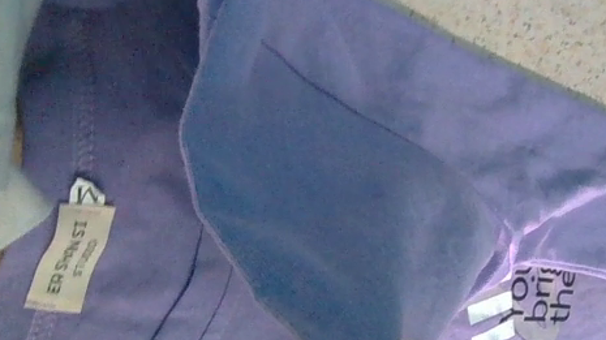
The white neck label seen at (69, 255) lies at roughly 167 mm from the camera.
